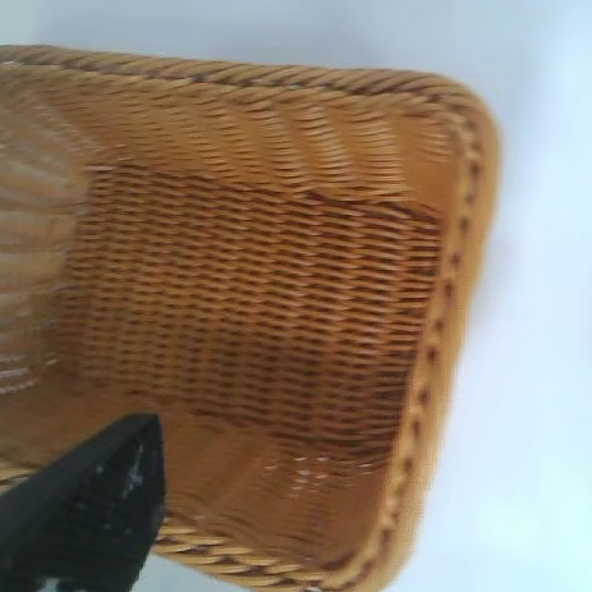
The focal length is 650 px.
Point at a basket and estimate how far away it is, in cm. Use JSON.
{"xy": [230, 249], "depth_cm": 34.8}
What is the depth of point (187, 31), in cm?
37.9
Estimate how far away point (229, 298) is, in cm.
34.2
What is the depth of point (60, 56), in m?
0.301
